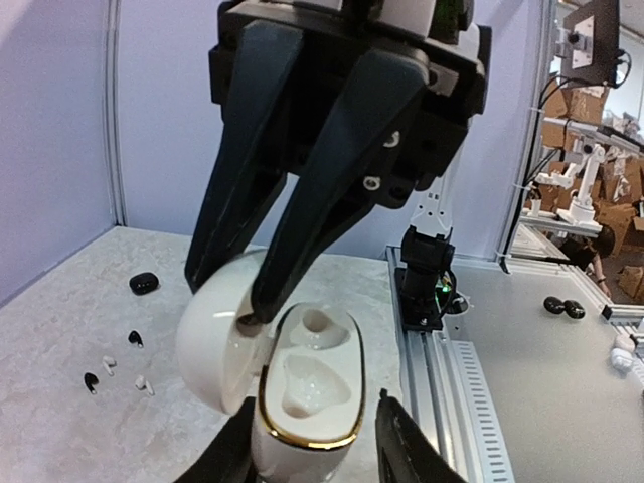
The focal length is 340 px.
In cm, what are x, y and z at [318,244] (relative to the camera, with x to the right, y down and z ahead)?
(0.0, 0.2, 10.5)

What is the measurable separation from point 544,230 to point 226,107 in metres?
1.306

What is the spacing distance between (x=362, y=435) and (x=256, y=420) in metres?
0.341

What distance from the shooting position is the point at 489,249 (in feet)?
2.567

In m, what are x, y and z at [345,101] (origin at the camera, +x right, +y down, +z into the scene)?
(0.007, -0.035, 0.084)

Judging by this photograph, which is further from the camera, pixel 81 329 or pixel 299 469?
pixel 81 329

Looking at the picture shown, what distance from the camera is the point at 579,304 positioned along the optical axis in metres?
0.576

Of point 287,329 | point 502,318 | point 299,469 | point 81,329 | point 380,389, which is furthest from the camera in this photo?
point 502,318

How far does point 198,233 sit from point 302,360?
3.8 cm

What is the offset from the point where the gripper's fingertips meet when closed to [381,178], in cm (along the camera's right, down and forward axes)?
(2.2, -7.3, 2.6)

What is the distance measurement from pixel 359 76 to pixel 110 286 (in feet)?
2.094

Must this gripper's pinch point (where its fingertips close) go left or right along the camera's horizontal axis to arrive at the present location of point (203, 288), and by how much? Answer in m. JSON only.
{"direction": "left", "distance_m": 0.025}

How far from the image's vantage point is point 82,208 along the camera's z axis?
71.3 cm

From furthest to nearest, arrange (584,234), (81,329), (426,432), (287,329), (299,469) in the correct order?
1. (584,234)
2. (81,329)
3. (426,432)
4. (287,329)
5. (299,469)

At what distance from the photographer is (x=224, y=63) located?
0.347ft

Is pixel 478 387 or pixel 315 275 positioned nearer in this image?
pixel 478 387

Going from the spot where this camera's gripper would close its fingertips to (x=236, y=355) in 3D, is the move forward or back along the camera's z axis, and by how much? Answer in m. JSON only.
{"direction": "back", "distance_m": 0.024}

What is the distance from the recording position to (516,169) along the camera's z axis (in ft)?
2.281

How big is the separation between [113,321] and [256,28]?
538 millimetres

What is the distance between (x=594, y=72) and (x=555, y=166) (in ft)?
2.135

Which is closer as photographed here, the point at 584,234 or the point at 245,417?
the point at 245,417

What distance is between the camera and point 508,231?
0.746 meters

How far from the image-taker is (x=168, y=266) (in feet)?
2.142

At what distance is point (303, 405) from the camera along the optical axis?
0.065 m

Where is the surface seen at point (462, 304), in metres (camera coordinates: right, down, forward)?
(0.269, 0.127, 0.596)

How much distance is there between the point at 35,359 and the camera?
362 millimetres

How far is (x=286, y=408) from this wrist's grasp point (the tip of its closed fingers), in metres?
0.034
